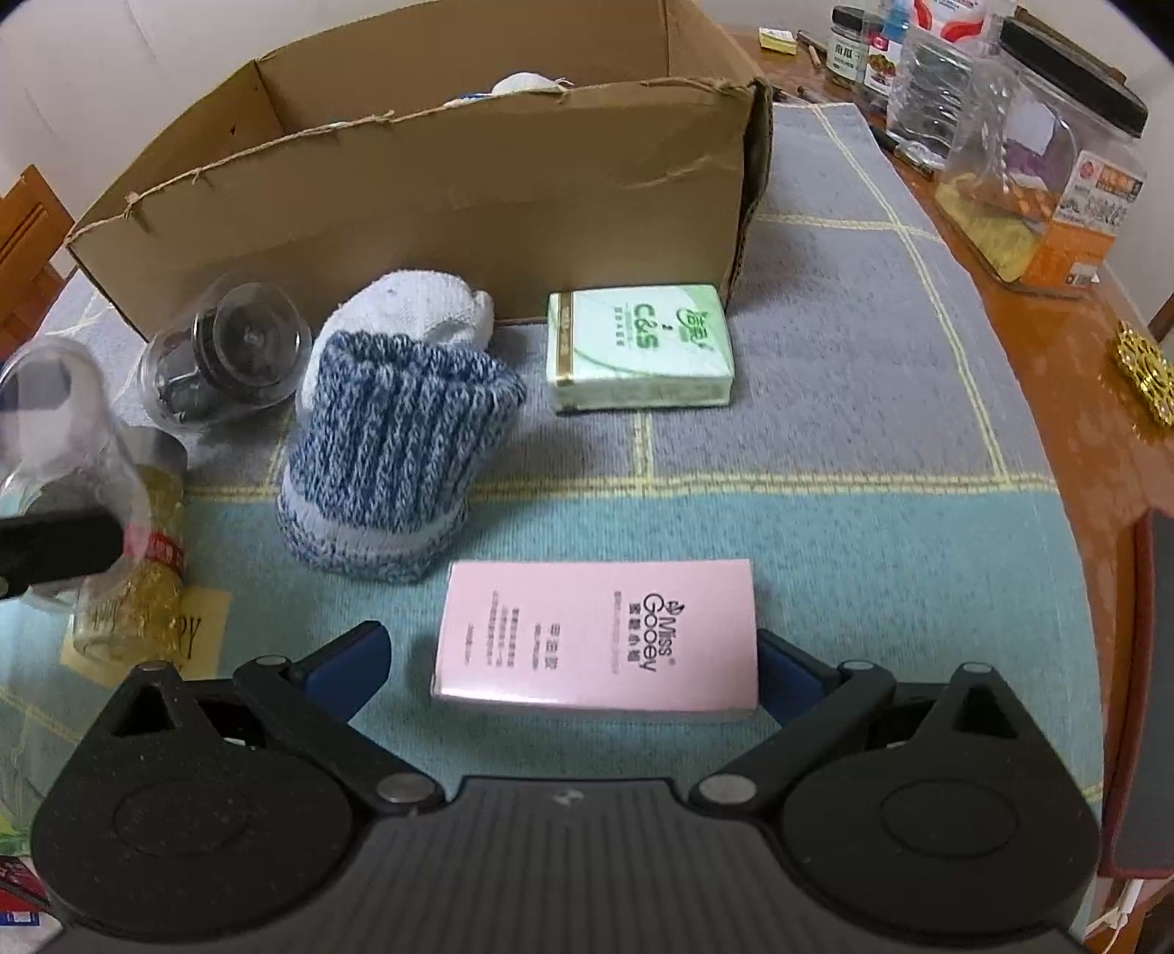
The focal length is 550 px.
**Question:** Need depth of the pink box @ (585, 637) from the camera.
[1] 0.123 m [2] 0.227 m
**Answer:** [1]

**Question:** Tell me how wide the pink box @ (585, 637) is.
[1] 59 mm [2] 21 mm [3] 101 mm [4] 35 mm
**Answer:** [4]

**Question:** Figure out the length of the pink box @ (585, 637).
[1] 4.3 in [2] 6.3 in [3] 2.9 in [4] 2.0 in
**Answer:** [3]

